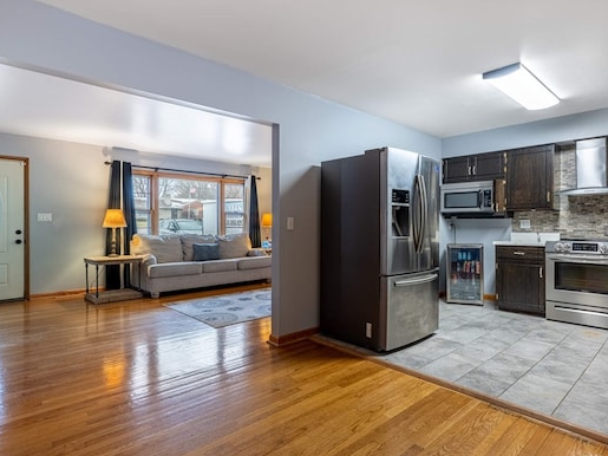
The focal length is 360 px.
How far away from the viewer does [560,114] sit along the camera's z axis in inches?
167

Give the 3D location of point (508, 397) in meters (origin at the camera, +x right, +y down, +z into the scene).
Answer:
(1.38, 1.14, 2.30)

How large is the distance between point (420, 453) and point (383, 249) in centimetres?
168

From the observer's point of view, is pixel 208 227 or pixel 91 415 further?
pixel 208 227

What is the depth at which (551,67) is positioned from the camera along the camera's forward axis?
3017mm

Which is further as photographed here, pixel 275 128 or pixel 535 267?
pixel 535 267

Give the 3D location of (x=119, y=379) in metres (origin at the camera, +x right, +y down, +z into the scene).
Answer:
(-1.39, 1.15, 2.81)

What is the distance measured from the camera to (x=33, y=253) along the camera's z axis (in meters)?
5.89

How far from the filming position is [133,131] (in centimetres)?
552

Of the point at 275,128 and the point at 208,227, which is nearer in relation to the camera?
the point at 275,128

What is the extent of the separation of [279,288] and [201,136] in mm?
3308

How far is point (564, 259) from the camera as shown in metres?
4.02

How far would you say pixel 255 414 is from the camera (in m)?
2.24

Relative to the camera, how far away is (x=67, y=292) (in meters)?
6.19

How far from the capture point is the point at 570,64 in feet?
9.63

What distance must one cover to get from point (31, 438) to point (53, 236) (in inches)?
191

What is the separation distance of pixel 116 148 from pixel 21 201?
1639mm

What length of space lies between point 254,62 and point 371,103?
1507 mm

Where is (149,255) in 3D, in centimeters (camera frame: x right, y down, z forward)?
(-254, 46, 613)

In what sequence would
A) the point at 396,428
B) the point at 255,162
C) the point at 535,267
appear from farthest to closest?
1. the point at 255,162
2. the point at 535,267
3. the point at 396,428

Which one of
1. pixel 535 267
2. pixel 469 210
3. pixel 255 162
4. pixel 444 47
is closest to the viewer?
pixel 444 47

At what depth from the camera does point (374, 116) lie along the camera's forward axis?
14.7 ft

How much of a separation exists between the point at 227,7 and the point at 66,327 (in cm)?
384
